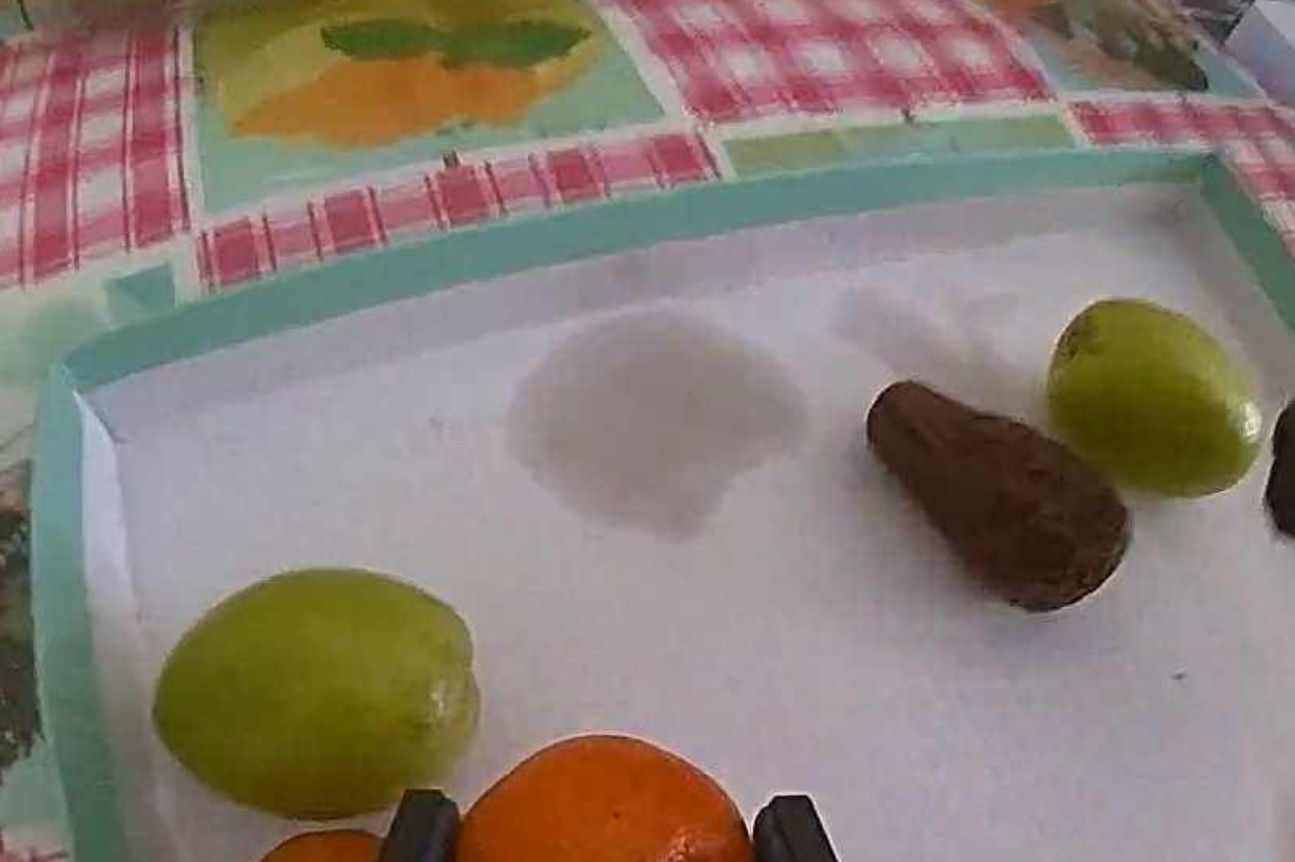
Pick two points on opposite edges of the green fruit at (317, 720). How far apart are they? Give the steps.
Real size: about 3.8 cm
Opposite edges: (317, 568), (317, 821)
Apparent size = 821 - 568 = 253 px
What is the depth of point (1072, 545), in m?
0.16
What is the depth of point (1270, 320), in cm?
21.5
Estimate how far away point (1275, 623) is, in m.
0.19
